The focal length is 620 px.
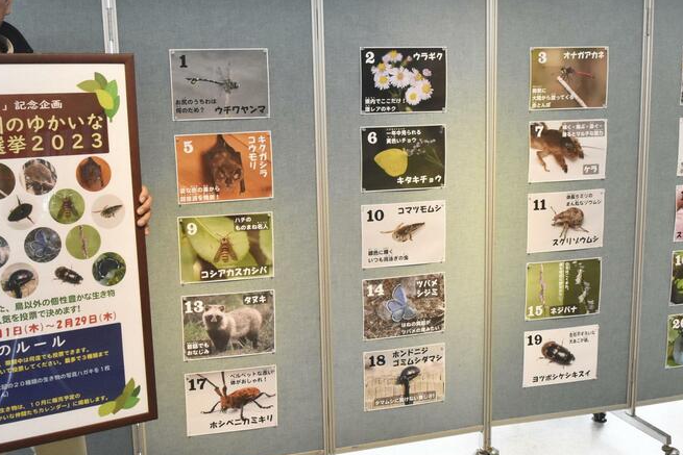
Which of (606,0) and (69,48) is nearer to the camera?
(69,48)

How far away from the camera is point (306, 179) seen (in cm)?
236

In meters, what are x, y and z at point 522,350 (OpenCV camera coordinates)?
(0.79, 0.54, 2.78)

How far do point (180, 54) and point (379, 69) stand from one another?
0.75 m

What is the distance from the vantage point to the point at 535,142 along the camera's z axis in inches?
104

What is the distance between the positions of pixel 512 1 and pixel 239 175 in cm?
131

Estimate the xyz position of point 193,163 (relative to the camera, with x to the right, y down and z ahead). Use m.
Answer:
(-0.54, -0.23, 2.21)

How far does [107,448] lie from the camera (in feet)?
7.49

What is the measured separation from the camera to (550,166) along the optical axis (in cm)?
269

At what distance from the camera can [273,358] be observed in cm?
241

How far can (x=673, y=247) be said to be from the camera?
2945mm

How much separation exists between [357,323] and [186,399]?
734mm

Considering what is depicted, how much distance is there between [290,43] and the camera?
2272 mm

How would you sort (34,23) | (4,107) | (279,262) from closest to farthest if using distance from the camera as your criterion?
(4,107) < (34,23) < (279,262)

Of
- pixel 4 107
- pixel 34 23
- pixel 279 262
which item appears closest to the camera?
pixel 4 107

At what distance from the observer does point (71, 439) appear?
184 centimetres

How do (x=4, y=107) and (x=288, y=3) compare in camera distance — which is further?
(x=288, y=3)

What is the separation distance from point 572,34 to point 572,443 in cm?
190

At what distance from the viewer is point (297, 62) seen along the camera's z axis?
90.2 inches

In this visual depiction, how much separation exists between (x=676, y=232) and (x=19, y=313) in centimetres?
275

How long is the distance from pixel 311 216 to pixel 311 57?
0.60 meters

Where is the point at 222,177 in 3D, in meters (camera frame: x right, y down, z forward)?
(-0.44, -0.19, 2.25)
